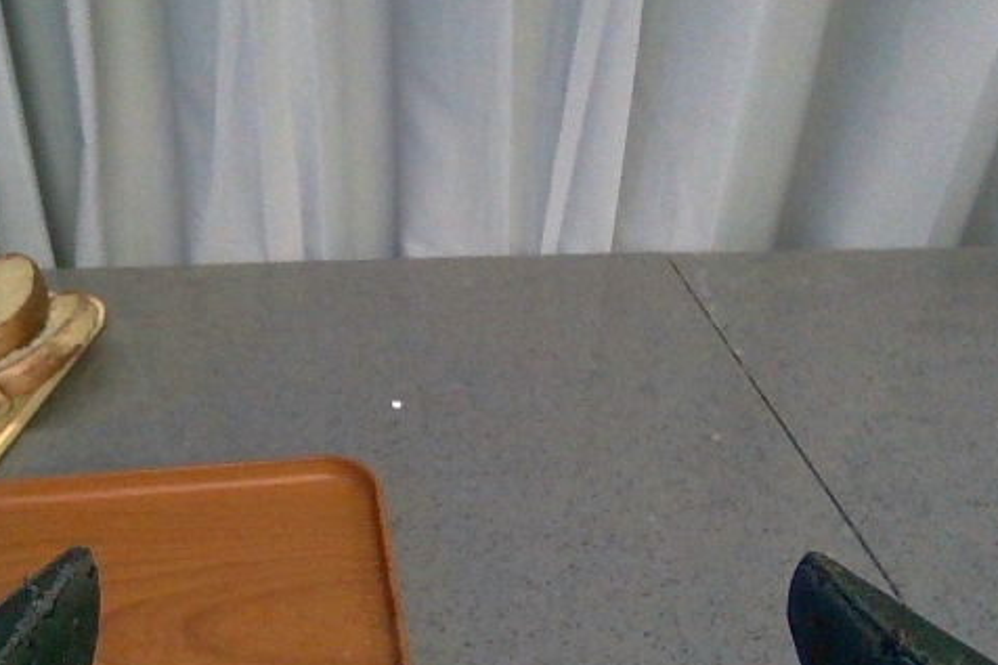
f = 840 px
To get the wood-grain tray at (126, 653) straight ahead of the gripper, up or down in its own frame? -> down
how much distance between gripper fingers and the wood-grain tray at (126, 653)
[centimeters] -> about 31.5 centimeters
